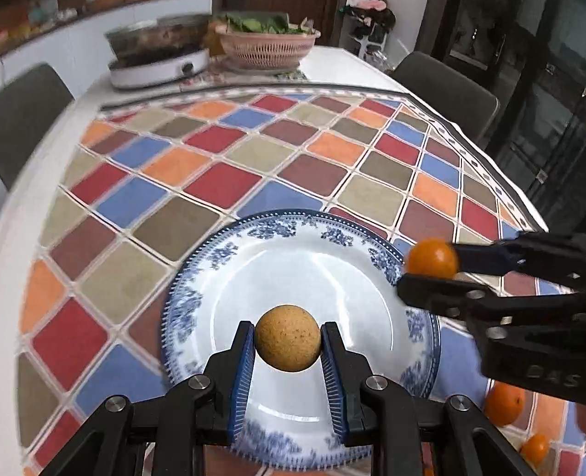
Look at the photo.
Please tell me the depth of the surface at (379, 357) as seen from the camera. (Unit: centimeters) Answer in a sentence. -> From where the picture was taken, the surface at (379, 357) is about 19.6 centimeters away.
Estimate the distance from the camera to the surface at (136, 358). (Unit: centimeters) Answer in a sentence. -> The z-distance from the camera to the surface at (136, 358) is 17.4 centimeters.
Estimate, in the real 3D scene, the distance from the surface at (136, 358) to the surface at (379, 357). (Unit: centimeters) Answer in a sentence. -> The surface at (379, 357) lies at a distance from the surface at (136, 358) of about 18.6 centimeters.
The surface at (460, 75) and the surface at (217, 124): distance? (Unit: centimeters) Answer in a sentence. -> As the crow flies, the surface at (460, 75) to the surface at (217, 124) is 65.6 centimeters.
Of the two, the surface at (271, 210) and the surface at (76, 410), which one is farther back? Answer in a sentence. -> Checking the surface at (271, 210) against the surface at (76, 410), the farther from the camera turns out to be the surface at (271, 210).
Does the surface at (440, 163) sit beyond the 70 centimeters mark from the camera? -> No
